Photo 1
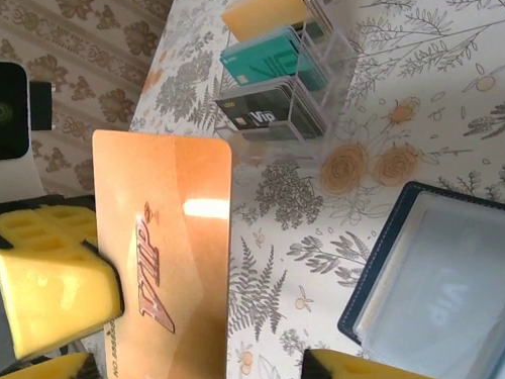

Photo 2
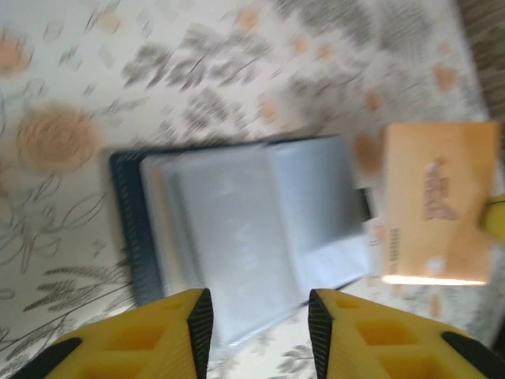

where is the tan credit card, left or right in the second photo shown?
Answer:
right
